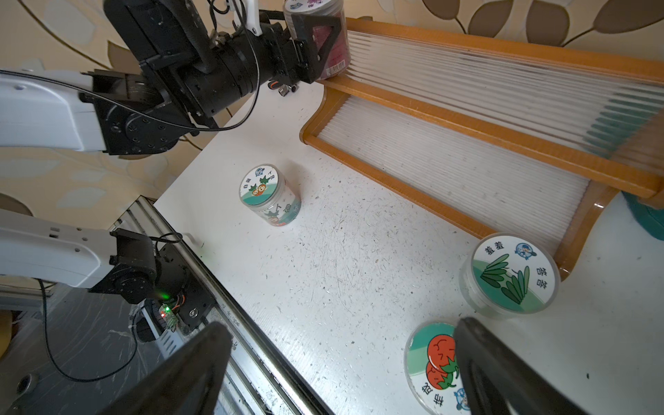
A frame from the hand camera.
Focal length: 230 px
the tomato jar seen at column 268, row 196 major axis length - 11.6 cm.
